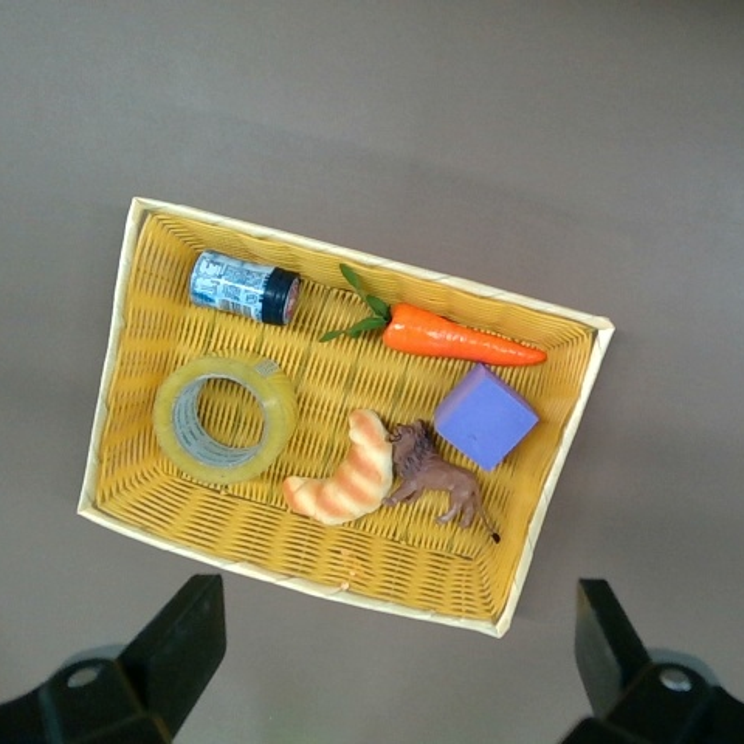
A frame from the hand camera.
The tape vs the yellow basket at (396, 561): which is smaller in real life?
the tape
The yellow basket at (396, 561) stays where it is. Does the tape need to be moved left or right to reach it?
right
